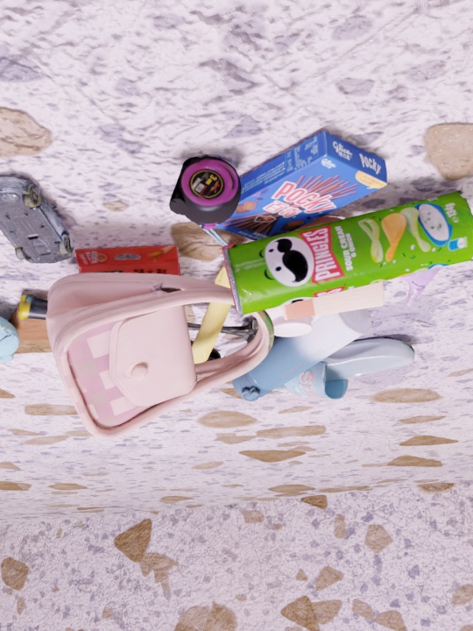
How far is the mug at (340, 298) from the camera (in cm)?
84.4
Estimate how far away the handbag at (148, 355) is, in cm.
86.8
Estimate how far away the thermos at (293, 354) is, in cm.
105.6
